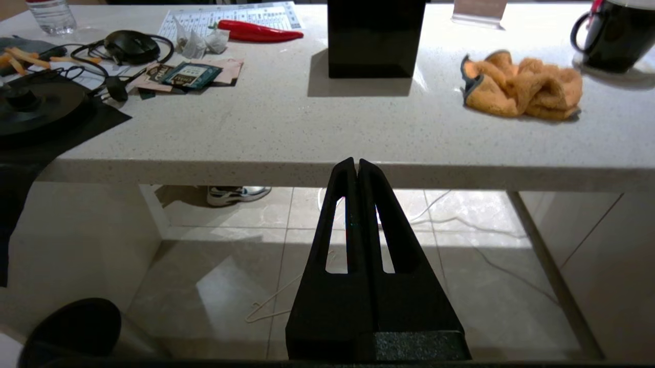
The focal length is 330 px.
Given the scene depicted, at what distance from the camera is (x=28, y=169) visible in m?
0.402

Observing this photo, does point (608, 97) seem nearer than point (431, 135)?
No

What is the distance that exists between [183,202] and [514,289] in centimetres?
152.9

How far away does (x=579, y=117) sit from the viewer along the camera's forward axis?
0.440 metres

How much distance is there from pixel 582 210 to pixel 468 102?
0.980 metres

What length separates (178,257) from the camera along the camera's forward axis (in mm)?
1441

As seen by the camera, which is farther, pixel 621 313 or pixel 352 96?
pixel 621 313

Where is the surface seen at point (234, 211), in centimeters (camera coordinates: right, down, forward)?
(-46.4, 11.2, 162.2)

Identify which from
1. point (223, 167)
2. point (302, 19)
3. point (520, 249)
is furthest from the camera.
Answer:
point (520, 249)

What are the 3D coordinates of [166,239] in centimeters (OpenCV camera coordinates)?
(-74.5, 23.1, 151.2)

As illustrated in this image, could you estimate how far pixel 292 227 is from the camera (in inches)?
60.94

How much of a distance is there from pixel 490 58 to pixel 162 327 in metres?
1.331

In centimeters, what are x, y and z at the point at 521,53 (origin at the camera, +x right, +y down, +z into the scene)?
(34.2, -24.2, 59.5)

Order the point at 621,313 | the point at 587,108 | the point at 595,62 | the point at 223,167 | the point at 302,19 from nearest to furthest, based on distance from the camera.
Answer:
the point at 223,167 → the point at 587,108 → the point at 595,62 → the point at 302,19 → the point at 621,313

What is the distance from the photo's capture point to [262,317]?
124.2 centimetres

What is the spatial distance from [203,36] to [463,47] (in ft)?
1.640

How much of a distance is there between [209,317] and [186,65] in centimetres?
100.9

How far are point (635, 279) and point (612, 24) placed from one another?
2.550 feet

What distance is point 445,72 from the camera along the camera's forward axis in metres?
0.549

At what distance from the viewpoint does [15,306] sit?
86.6 centimetres

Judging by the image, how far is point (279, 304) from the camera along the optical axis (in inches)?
50.12

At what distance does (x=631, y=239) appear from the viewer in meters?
0.926

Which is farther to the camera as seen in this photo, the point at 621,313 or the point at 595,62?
the point at 621,313
